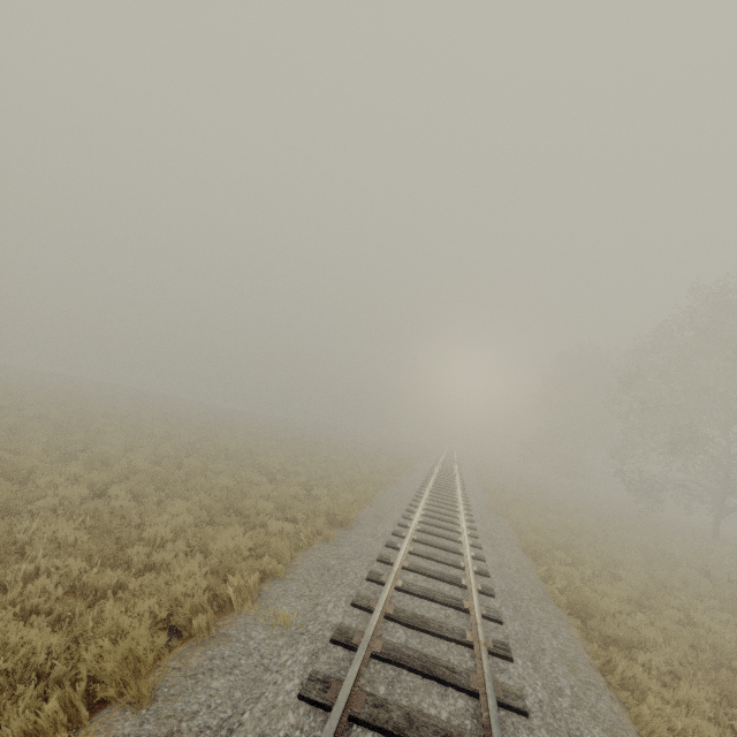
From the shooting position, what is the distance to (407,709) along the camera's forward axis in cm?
396

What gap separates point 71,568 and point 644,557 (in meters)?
19.2

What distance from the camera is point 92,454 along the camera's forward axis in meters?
12.5

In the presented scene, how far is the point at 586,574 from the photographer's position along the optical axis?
11.1 metres

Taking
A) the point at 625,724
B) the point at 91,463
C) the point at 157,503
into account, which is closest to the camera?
the point at 625,724

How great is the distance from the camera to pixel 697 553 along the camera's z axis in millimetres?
17797

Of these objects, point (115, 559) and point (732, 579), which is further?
point (732, 579)

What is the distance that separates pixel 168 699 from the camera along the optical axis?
12.2 ft

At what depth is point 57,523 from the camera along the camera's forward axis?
7.44 meters

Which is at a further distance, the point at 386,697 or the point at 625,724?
the point at 625,724

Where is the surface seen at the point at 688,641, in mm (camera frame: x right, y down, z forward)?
(6965, 5961, 8031)

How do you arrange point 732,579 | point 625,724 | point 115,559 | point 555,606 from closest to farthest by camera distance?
point 625,724, point 115,559, point 555,606, point 732,579

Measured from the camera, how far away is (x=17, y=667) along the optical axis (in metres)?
4.11

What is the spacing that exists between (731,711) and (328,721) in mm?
7068

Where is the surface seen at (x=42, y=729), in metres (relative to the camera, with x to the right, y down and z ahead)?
(-2.92, 3.23, 3.30)

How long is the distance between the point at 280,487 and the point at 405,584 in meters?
8.07

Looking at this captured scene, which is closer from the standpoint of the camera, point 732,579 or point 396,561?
point 396,561

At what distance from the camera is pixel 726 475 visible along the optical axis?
2436 cm

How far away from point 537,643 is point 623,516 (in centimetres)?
2693

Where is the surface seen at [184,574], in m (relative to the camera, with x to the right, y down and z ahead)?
(-3.01, 3.37, 6.04)

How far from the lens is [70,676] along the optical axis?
4.10m
